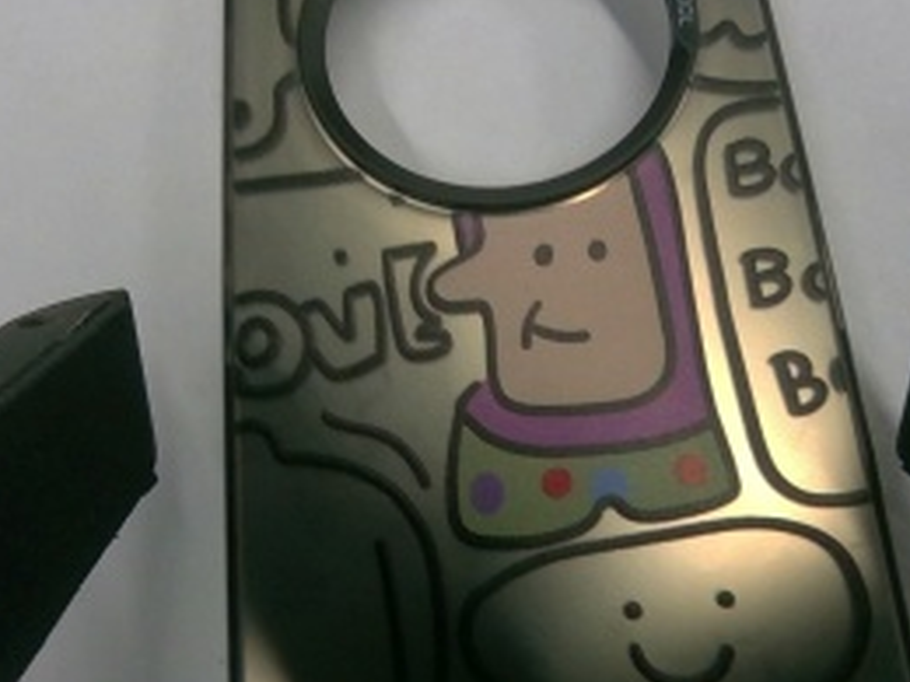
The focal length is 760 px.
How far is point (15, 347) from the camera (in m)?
0.07
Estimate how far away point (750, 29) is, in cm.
10.5
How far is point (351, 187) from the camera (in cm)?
10.2
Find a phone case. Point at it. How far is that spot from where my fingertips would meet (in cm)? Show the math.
Where the fingertips would meet: at (531, 372), depth: about 11.2 cm
Phone case: at (561, 547), depth: about 8.8 cm
Ahead = object depth - fingertip depth = 8.8 - 11.2 = -2.4 cm
Right of the fingertips: about 0.2 cm
Down from the fingertips: about 1.9 cm
Straight-line distance = sqrt(ahead^2 + right^2 + down^2) = sqrt((-2.4)^2 + 0.2^2 + 1.9^2) = 3.1 cm
